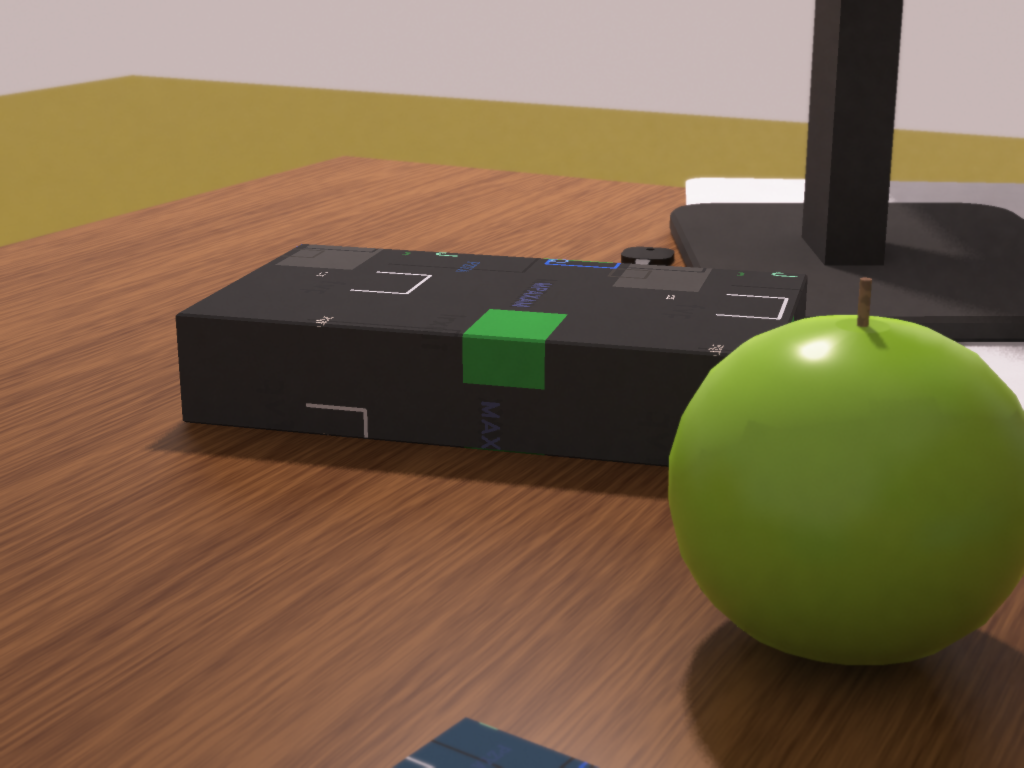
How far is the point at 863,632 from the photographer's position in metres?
0.31

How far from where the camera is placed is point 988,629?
358 mm

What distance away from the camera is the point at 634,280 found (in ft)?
1.72

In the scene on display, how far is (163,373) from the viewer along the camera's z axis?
546 mm

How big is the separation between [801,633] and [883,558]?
0.086ft

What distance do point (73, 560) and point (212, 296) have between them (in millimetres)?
132

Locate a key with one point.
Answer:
(648,256)

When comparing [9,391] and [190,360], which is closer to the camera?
[190,360]

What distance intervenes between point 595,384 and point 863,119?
243 millimetres

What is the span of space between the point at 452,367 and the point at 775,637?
0.551 feet

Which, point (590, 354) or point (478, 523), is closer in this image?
point (478, 523)

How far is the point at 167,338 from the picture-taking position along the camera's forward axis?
0.59 metres

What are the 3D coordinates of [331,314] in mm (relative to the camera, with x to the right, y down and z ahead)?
(-56, -22, 482)

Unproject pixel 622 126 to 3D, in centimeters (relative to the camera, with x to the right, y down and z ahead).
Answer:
(37.1, -86.5, 521.7)

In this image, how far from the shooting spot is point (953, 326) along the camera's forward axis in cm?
57.8

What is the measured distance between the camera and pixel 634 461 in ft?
1.50

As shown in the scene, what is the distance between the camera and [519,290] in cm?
51.1

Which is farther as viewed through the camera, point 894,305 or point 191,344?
point 894,305
